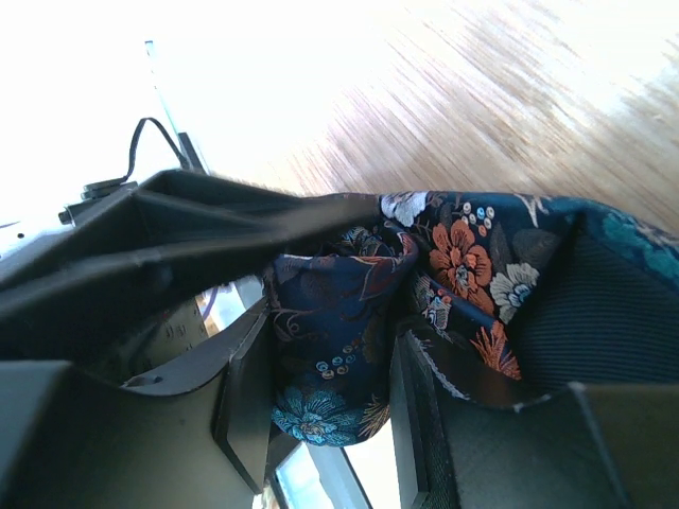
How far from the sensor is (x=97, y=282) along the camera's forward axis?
8.8 cm

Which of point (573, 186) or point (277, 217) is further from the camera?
point (277, 217)

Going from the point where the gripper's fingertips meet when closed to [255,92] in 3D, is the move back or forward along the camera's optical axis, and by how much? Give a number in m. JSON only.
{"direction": "forward", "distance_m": 0.095}

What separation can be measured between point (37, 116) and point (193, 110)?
352 millimetres

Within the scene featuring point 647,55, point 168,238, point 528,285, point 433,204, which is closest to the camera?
point 647,55

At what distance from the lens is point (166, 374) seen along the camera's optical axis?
75 mm

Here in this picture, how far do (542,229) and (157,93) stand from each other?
71.7 centimetres

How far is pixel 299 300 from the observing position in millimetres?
111

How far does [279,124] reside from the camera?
0.223 meters

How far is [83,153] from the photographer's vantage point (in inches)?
27.50

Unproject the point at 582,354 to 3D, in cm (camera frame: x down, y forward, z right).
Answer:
(2.0, 8.2, 4.8)

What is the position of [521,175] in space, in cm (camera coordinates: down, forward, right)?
(-1.8, 9.3, 4.1)

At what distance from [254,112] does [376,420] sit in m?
0.201

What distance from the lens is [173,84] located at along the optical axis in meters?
0.518

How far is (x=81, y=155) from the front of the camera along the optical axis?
69.8 centimetres

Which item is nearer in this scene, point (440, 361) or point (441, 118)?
point (440, 361)

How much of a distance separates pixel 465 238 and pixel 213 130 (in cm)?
33.8

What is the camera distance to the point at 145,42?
614 millimetres

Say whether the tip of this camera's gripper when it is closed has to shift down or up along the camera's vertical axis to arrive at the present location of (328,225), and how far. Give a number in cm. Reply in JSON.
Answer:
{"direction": "up", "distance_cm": 2.7}

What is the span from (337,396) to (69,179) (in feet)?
2.584

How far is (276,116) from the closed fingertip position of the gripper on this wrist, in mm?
122

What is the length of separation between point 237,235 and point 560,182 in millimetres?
88

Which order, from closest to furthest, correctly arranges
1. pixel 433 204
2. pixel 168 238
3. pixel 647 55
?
1. pixel 647 55
2. pixel 433 204
3. pixel 168 238

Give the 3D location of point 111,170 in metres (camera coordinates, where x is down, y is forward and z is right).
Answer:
(-0.152, 0.748, -0.416)

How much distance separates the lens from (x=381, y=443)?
223 millimetres

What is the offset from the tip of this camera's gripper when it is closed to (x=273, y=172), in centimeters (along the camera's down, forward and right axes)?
(-6.9, 10.9, -3.9)

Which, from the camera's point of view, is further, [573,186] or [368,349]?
[368,349]
